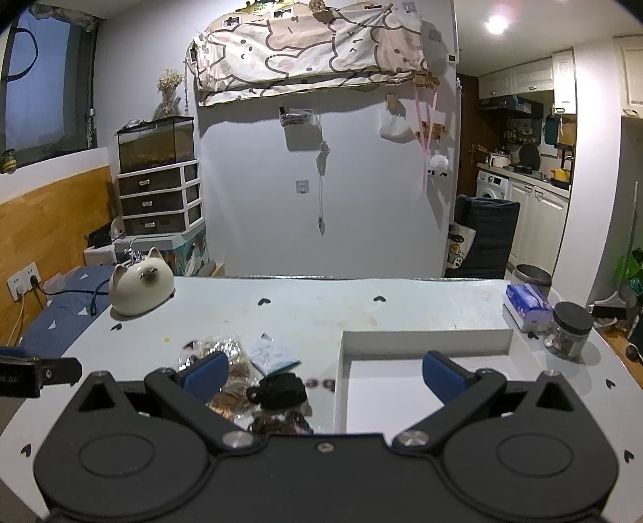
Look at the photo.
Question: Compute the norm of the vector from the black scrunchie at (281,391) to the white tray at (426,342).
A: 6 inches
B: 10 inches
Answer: B

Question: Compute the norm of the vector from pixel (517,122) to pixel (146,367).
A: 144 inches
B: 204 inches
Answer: A

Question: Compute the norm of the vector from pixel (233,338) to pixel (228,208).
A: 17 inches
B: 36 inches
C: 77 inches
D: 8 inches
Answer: B

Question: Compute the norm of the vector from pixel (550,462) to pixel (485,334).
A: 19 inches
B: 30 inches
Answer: A

